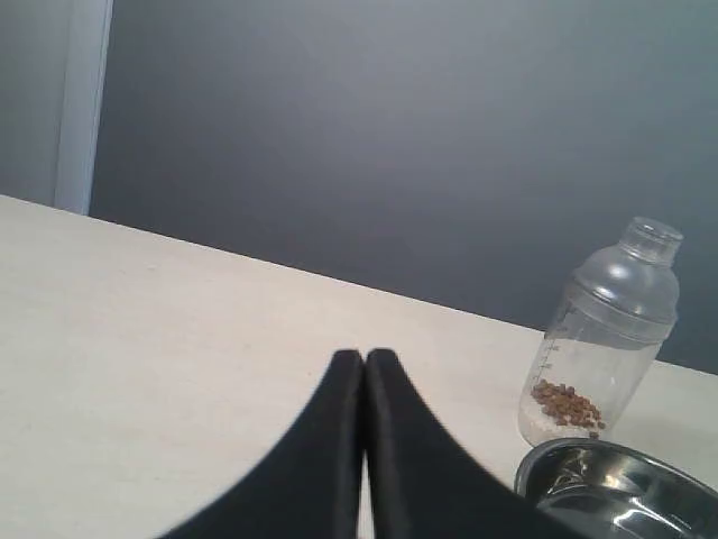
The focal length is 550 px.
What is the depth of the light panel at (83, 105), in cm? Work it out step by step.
Physical size ≈ 6.3 cm
Edge pixels: (63, 103), (99, 107)
Apparent size = sqrt((99 - 63)^2 + (107 - 103)^2) = 36 px
Distance = focal length * physical size / apparent size = 550 * 6.3 / 36 = 96.2 cm
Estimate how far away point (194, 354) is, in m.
0.495
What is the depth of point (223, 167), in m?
1.018
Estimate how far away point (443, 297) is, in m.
1.093
